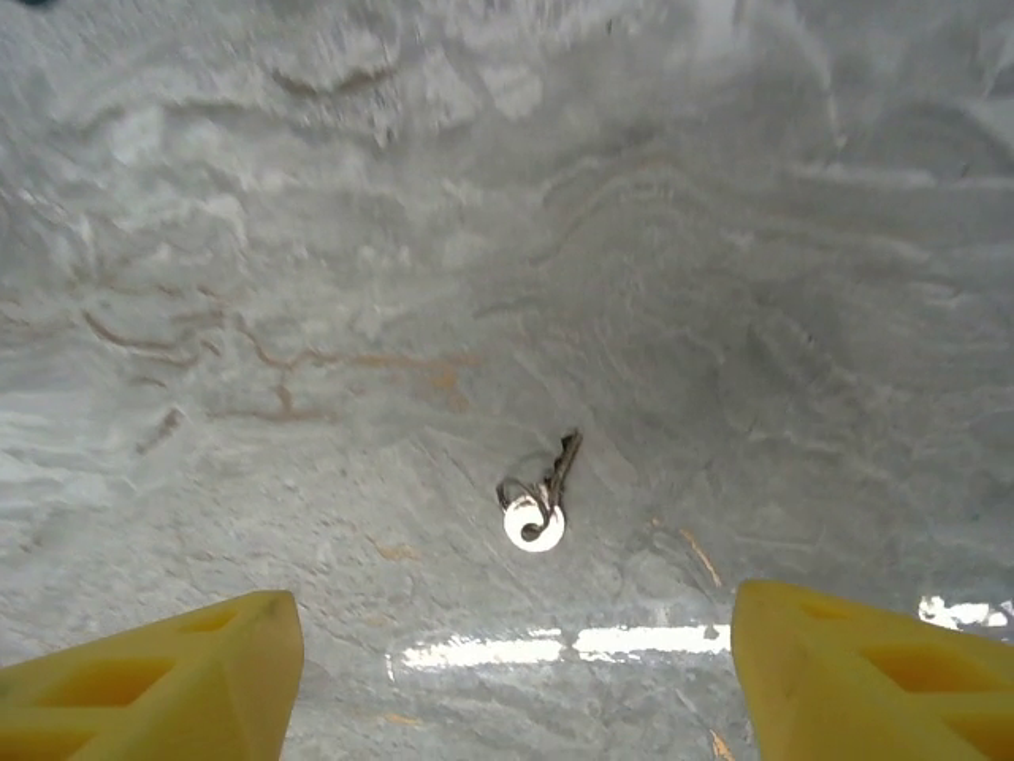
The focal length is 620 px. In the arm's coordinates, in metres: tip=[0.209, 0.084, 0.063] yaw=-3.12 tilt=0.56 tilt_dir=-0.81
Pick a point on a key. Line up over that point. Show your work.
Key: pixel (542, 497)
Going straight down, the gripper lands at: (604, 524)
Error right in the image ~ -0.015 m
Error up in the image ~ 0.005 m
Image right, in the arm's axes = (cos(yaw), sin(yaw)) = (cos(-3.12), sin(-3.12)) = (-1.000, -0.022)
Image up, in the arm's axes = (-sin(yaw), cos(yaw)) = (0.022, -1.000)
Move = error right * image right + error up * image up = -0.015 * (-1.000, -0.022) + 0.005 * (0.022, -1.000) = (0.015, -0.005) m
Goal = tip + move = (0.209, 0.084) + (0.015, -0.005) = (0.224, 0.079) m
Distance to move = sqrt(0.015**2 + (-0.005)**2) = 0.016 m
Lined up to begin with (within 0.02 m)? 0.016 < 0.02, so yes
